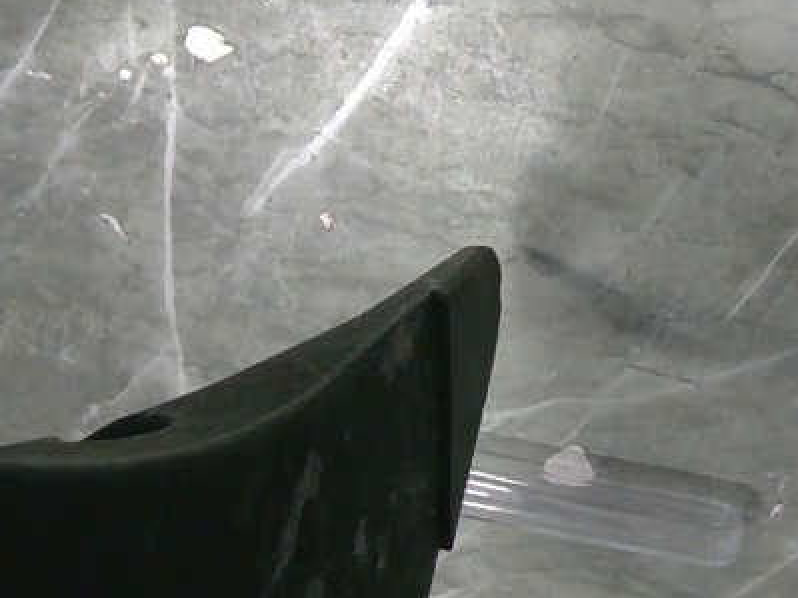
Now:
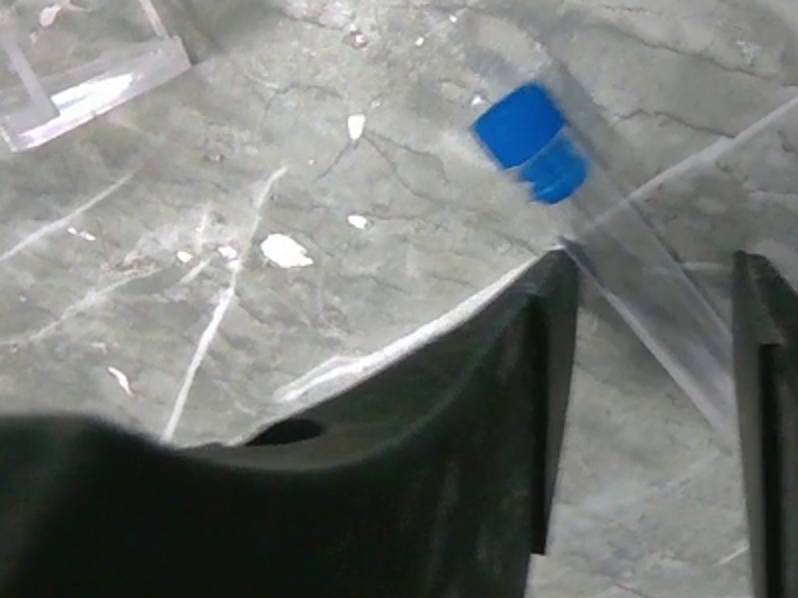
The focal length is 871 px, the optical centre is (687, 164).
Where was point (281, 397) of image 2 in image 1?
[249, 209]
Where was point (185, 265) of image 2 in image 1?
[128, 83]
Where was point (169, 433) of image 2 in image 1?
[167, 274]
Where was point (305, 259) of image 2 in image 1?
[225, 47]
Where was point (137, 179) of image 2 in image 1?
[64, 1]
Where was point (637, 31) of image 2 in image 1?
out of view
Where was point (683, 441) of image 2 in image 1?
[641, 168]
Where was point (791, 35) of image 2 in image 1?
out of view
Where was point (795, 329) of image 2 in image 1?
on the gripper
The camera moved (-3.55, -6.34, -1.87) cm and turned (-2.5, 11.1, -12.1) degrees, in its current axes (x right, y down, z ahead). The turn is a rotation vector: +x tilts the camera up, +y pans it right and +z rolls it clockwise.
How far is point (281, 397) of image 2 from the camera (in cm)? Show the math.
Same point in image 1: (249, 209)
Lens distortion: small
Corrected for the turn = (249, 209) rotated by (2.5, -11.1, 12.1) degrees = (17, 50)
Parallax in y = 50 - 397 = -347 px
Pixels from centre = 50 - 164 = -114 px
Depth = (focal length * move down - pixels from centre * move ahead) / parallax = (871 * (-6.34) - (-114) * (-1.87)) / (-347) = (-5522.14 - 213.18) / (-347) = -5735.32 / (-347) = 16.5 cm
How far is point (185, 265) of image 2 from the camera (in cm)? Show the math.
Same point in image 1: (128, 83)
Lens distortion: small
Corrected for the turn = (128, 83) rotated by (2.5, -11.1, 12.1) degrees = (-112, -127)
Parallax in y = -127 - 265 = -392 px
Pixels from centre = -127 - 164 = -291 px
Depth = (focal length * move down - pixels from centre * move ahead) / parallax = (871 * (-6.34) - (-291) * (-1.87)) / (-392) = (-5522.14 - 544.17) / (-392) = -6066.31 / (-392) = 15.5 cm
